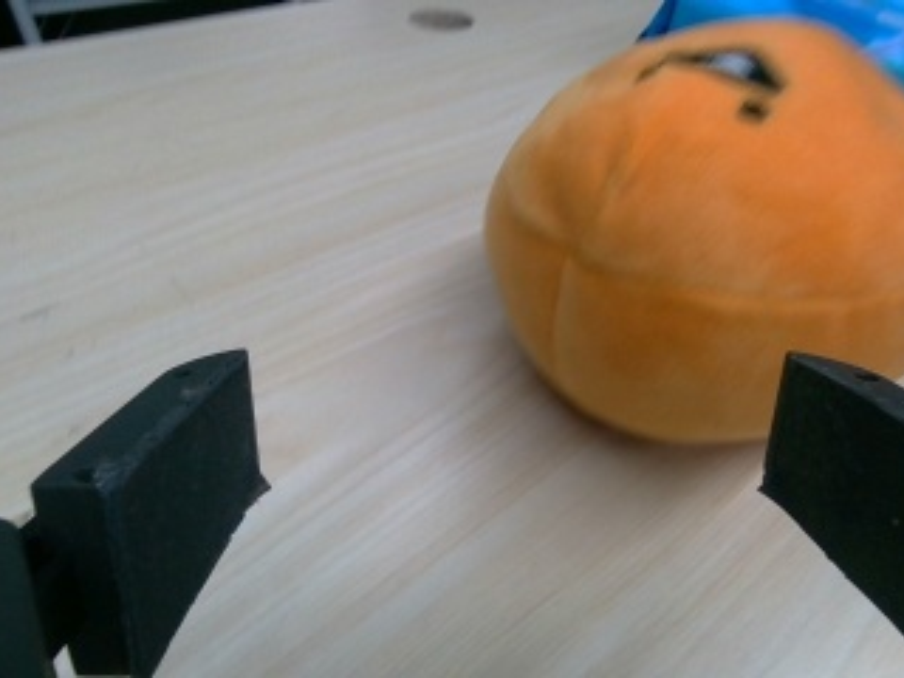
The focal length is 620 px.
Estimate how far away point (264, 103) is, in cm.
34.3
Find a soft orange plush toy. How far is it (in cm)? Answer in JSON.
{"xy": [741, 204], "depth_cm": 12.2}
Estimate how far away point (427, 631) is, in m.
0.147
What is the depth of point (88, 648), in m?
0.062
